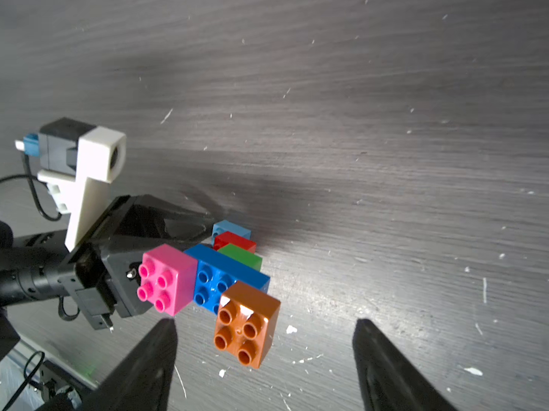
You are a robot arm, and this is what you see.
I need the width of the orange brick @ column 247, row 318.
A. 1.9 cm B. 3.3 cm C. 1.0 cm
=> B
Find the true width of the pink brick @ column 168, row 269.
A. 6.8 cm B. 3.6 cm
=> B
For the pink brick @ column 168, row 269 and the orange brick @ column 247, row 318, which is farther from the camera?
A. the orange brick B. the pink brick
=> B
